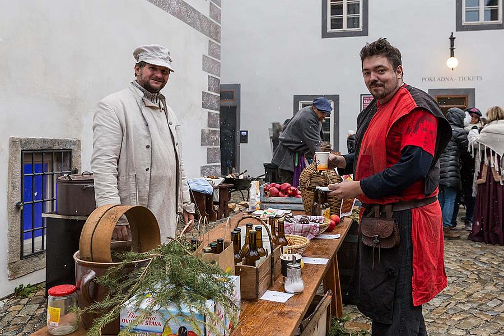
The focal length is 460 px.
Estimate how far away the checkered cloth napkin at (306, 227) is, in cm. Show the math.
Edges: (284, 220), (323, 222)
Actual size ≈ 25.6 cm
Apparent size = √((323 − 284)² + (222 − 220)²) = 39 px
Distance = focal length × actual size ÷ apparent size = 460 × 25.6 ÷ 39 = 301.9 cm
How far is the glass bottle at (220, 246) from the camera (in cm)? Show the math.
Edges: (219, 238), (221, 252)
Actual size ≈ 6.1 cm
Apparent size = √((221 − 219)² + (252 − 238)²) = 14 px
Distance = focal length × actual size ÷ apparent size = 460 × 6.1 ÷ 14 = 200.4 cm
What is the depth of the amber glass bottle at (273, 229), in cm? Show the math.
Edges: (271, 216), (273, 242)
Actual size ≈ 15.4 cm
Apparent size = √((273 − 271)² + (242 − 216)²) = 26 px
Distance = focal length × actual size ÷ apparent size = 460 × 15.4 ÷ 26 = 272.5 cm
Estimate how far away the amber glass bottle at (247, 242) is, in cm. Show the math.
Edges: (249, 223), (244, 256)
Actual size ≈ 15.8 cm
Apparent size = √((249 − 244)² + (256 − 223)²) = 33 px
Distance = focal length × actual size ÷ apparent size = 460 × 15.8 ÷ 33 = 220.2 cm
